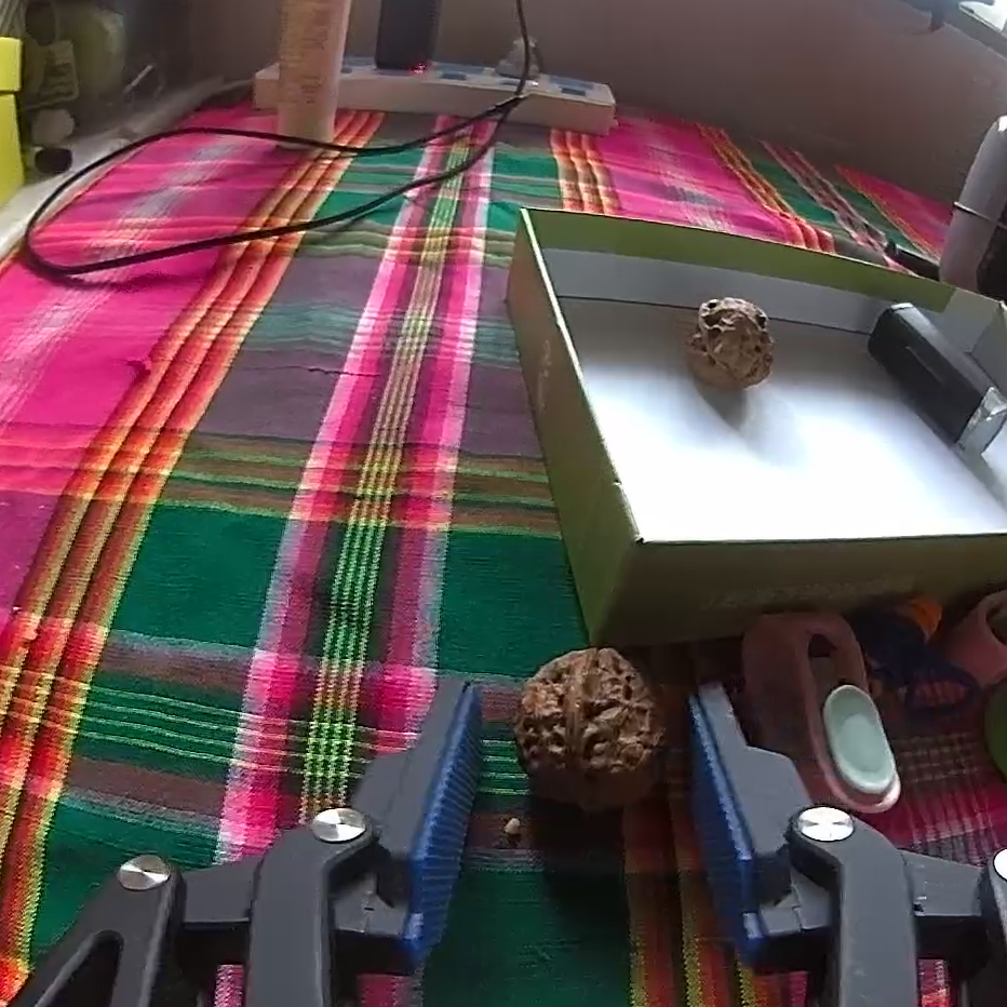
**Of the dark flashlight at (937,378) and the green-walled open box at (623,486), which has the smaller depth? Tell me briefly.**
That's the green-walled open box.

**gripper aperture needed for the walnut at (728,343), in cm? Tell me briefly.**
Somewhere near 2.9 cm.

**Which is at less depth: the walnut at (728,343) or the power strip at (440,92)? Tell me briefly.**
The walnut.

**What's the distance to the tube at (321,22) from the camera position, in cm? Tell me briefly.**
Maybe 25.5 cm.

